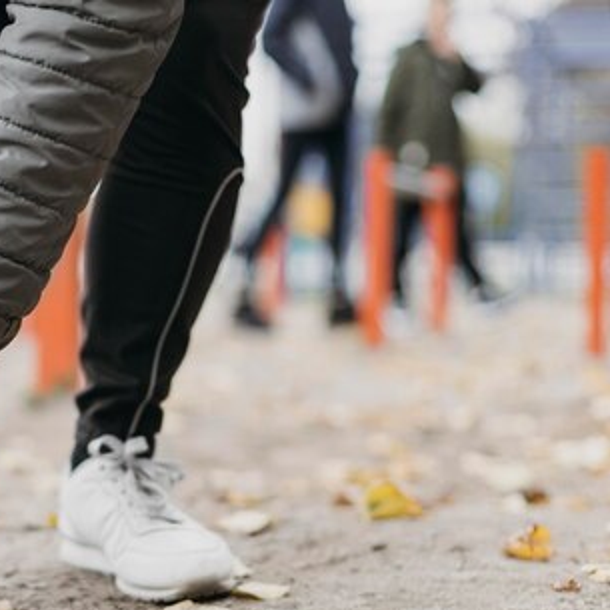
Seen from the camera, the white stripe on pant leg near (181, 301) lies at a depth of 267 cm.
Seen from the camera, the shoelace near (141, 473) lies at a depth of 274 cm.
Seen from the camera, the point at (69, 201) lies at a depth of 224 cm.
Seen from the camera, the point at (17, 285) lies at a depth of 223 cm.
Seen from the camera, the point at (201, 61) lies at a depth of 255 cm.
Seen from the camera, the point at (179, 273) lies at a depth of 265 cm.
